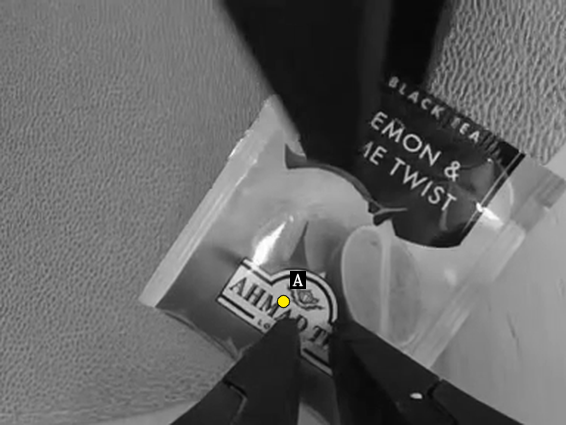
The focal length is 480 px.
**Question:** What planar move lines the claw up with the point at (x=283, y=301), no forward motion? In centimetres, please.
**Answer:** left: 1.0 / up: 1.2

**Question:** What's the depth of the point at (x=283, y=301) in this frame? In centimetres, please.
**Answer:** 10.4

